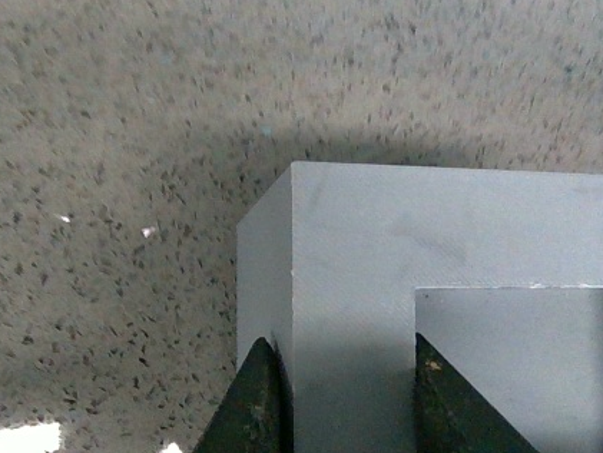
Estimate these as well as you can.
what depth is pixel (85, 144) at It's 16 cm away.
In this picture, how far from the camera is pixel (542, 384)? 11 cm.
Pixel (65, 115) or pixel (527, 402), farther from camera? The more distant is pixel (65, 115).
